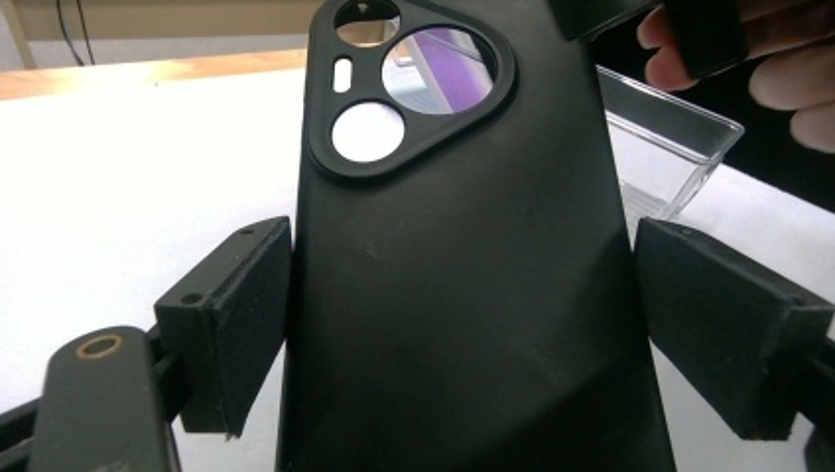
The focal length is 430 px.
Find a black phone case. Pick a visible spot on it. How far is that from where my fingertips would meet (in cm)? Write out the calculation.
Where the fingertips would meet: pixel (455, 243), depth ≈ 11.2 cm
Black phone case: pixel (467, 366), depth ≈ 8.2 cm
Forward = object depth - fingertip depth = 8.2 - 11.2 = -3.0 cm
Right of the fingertips ≈ 0.0 cm
Down from the fingertips ≈ 2.3 cm
Straight-line distance = sqrt(forward^2 + right^2 + down^2) = sqrt((-3.0)^2 + 0.0^2 + 2.3^2) = 3.8 cm
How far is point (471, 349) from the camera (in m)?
0.083
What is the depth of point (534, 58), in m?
0.110
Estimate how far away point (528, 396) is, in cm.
7.9
